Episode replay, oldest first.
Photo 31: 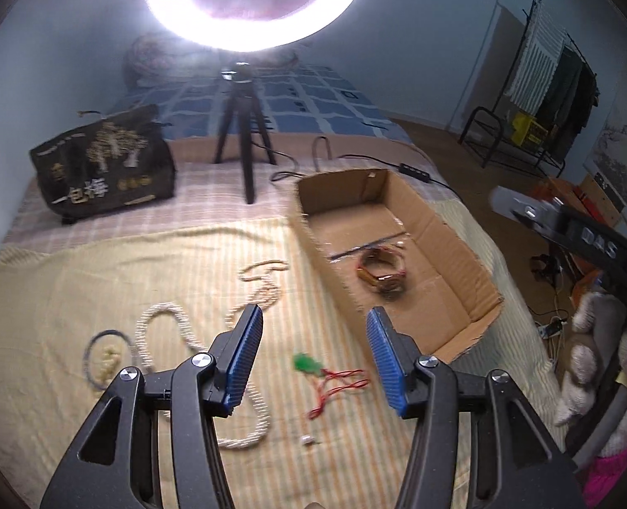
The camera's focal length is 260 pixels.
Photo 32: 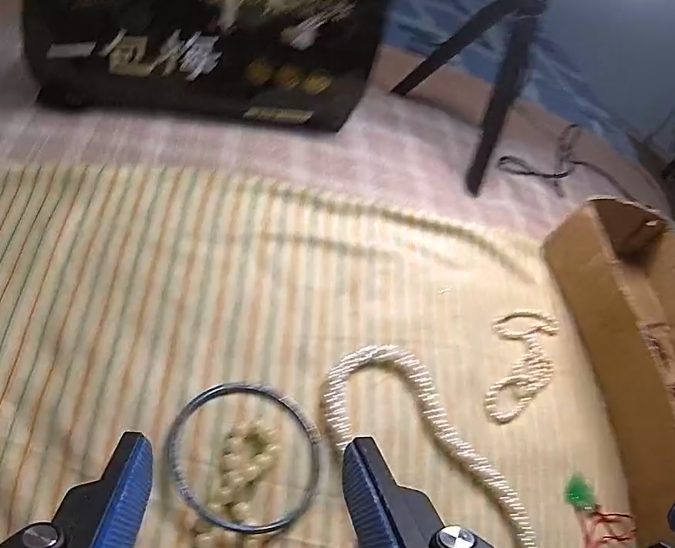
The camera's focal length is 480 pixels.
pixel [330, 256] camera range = 28.1 cm
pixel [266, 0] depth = 26.5 cm
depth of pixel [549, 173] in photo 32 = 45.9 cm
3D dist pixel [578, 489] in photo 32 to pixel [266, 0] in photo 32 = 36.0 cm
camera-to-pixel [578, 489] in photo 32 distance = 25.2 cm
